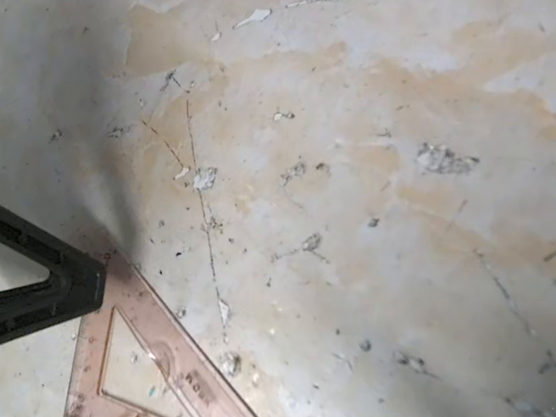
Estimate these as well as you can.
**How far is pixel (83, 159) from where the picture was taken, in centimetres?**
22.5

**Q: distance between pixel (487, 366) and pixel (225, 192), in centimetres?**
8.8

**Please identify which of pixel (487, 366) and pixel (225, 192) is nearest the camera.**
pixel (487, 366)

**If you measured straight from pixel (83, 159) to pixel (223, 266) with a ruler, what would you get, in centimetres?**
8.2

